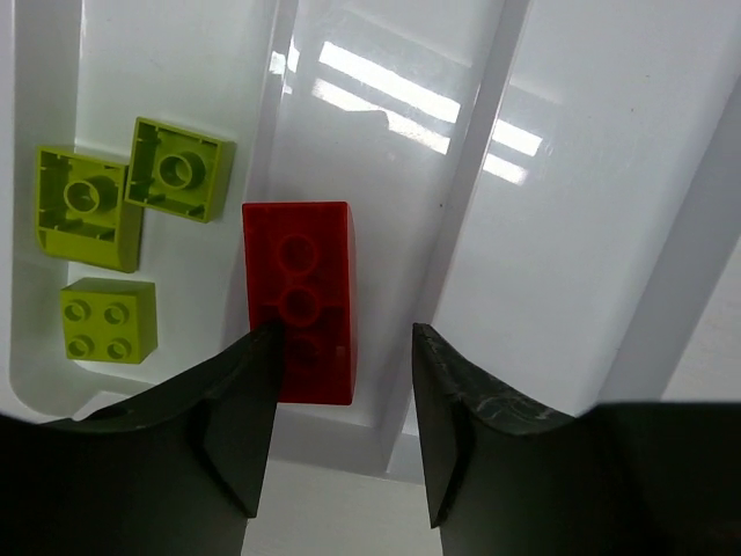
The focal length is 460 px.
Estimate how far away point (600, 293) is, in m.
0.209
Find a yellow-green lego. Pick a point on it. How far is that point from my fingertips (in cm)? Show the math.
Where the fingertips would meet: at (345, 333), depth: about 14.9 cm
Yellow-green lego: at (109, 315), depth: about 18.7 cm
Forward = object depth - fingertip depth = 18.7 - 14.9 = 3.8 cm
Right of the fingertips: about -9.9 cm
Down from the fingertips: about -0.3 cm
Distance = sqrt(forward^2 + right^2 + down^2) = sqrt(3.8^2 + (-9.9)^2 + (-0.3)^2) = 10.6 cm
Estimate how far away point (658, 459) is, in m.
0.031
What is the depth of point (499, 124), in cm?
18.7
